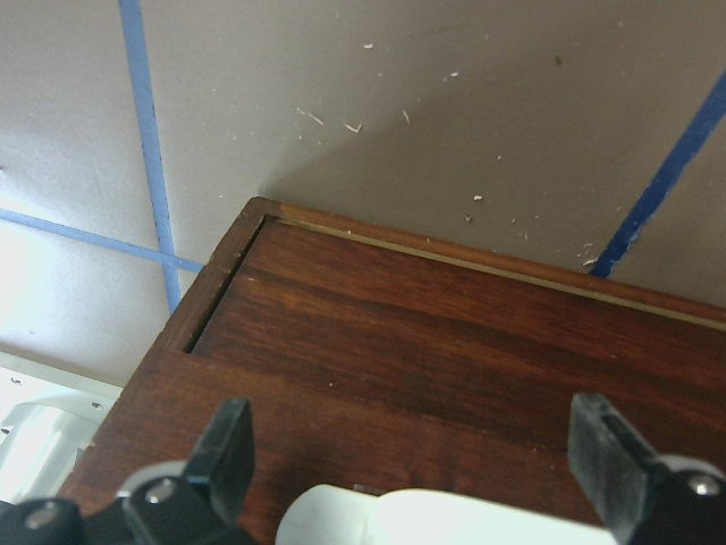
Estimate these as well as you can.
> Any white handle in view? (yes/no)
Yes.
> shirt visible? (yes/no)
No.
